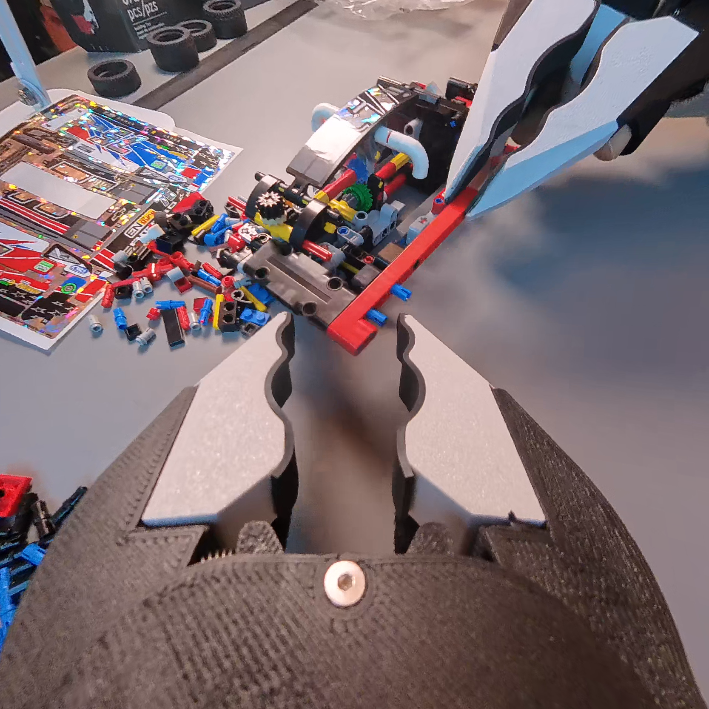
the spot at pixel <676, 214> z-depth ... 24cm
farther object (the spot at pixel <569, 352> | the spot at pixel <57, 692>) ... The spot at pixel <569, 352>
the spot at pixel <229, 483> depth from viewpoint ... 7cm
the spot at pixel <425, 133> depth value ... 21cm
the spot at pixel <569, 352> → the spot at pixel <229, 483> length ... 18cm
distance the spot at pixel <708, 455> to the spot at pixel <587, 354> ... 6cm
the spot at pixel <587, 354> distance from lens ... 19cm
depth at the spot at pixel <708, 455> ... 16cm
